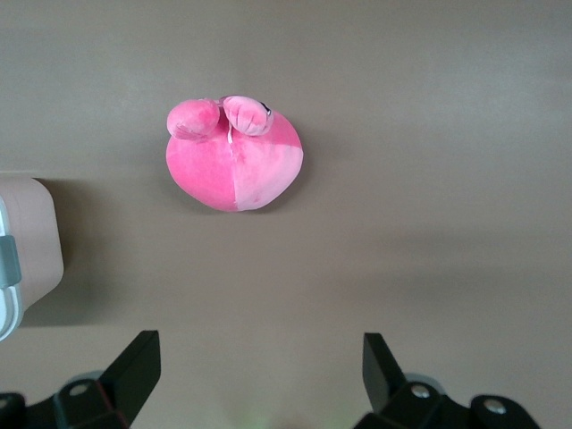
The side offset from the fingertips to the toy located at <235, 154> works out to 4.9 centimeters to the left.
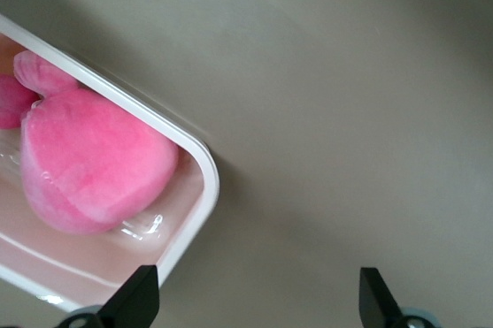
The side offset from the fingertips to the box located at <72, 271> works out to 24.3 centimeters to the left.
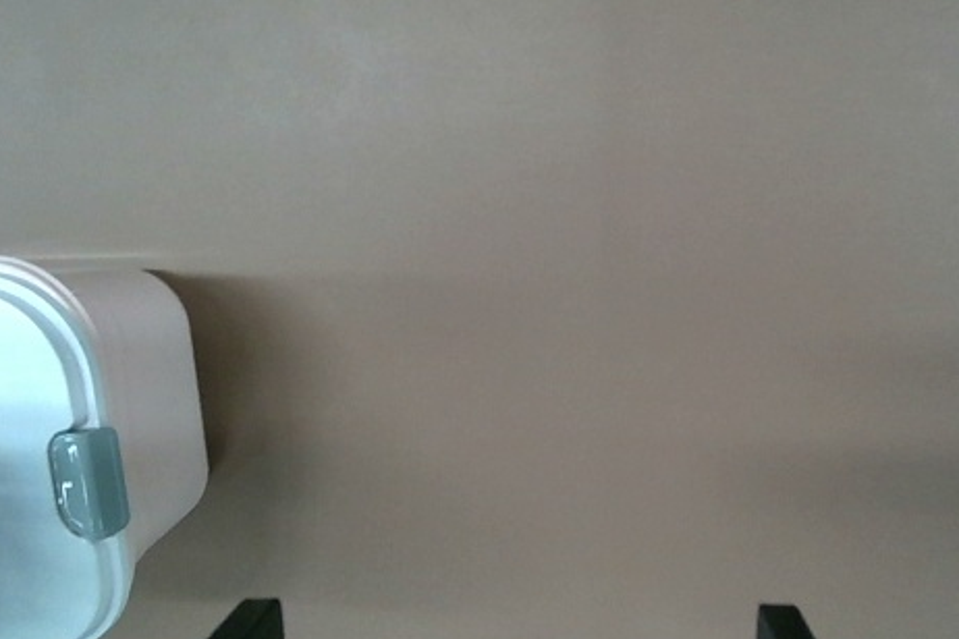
The side offset from the fingertips to the lid works out to 31.5 centimeters to the left.
